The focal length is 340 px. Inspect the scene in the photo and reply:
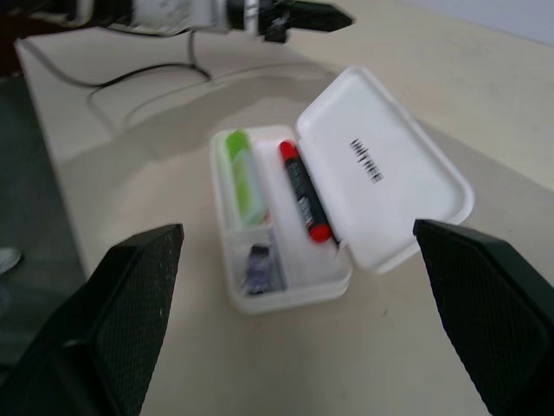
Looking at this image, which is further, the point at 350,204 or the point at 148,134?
the point at 148,134

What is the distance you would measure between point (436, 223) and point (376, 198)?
140 millimetres

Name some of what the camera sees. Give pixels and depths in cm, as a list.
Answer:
- green marker (244, 178): 27.5 cm
- red marker (304, 190): 27.6 cm

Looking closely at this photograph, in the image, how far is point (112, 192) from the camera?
12.33 inches

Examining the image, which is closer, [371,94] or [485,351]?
[485,351]

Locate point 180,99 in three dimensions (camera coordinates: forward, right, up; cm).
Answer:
(41.8, -11.3, 13.4)

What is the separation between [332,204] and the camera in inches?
10.48

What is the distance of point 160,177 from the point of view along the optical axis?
32.3 cm

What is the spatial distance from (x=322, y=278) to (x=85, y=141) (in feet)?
0.956

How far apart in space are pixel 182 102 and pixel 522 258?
1.328 feet

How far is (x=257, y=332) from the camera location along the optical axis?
22.4 centimetres

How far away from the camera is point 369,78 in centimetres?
26.9

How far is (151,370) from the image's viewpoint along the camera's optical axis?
76 millimetres

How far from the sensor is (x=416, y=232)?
10.3cm

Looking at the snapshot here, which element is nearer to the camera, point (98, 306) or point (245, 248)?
point (98, 306)

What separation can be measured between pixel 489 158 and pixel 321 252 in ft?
0.785

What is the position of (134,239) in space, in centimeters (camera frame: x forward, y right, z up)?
(8.3, -3.3, -0.8)

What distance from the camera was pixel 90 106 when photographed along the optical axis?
0.406m
